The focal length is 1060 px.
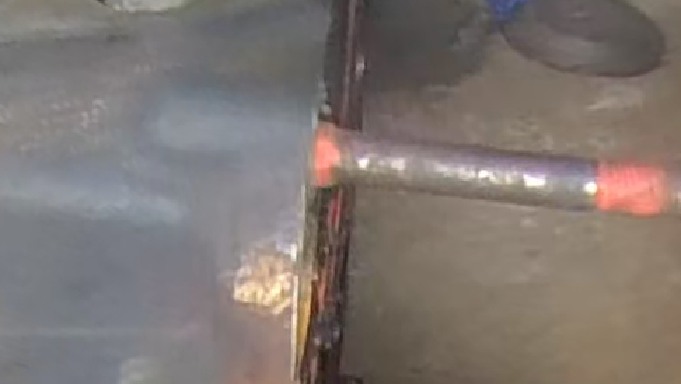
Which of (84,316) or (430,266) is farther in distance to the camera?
(430,266)

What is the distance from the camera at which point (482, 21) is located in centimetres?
85.4

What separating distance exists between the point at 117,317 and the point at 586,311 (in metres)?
0.45

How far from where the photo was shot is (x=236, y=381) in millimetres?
201

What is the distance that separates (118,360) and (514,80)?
0.65 metres

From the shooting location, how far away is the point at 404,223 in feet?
2.14

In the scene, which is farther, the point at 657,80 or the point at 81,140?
the point at 657,80

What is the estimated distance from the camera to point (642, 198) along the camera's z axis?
0.19m

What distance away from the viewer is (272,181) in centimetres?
18.5

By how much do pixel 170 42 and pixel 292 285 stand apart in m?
0.05

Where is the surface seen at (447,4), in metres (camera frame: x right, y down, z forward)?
(0.085, -0.149, 0.841)

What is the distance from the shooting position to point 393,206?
2.154ft

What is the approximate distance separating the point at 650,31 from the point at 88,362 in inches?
30.71

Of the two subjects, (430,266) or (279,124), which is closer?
(279,124)

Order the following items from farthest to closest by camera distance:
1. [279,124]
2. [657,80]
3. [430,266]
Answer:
[657,80], [430,266], [279,124]

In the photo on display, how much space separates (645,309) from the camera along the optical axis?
0.61 metres

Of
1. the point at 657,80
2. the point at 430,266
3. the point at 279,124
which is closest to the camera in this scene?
the point at 279,124

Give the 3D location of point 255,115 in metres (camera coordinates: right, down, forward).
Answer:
(-0.015, -0.013, 0.186)

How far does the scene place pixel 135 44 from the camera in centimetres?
19.2

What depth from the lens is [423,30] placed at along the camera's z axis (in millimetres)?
819

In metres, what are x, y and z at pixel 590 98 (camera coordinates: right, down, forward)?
(0.192, -0.072, 0.807)

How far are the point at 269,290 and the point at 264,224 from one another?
12 mm

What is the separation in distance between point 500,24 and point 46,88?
702 mm
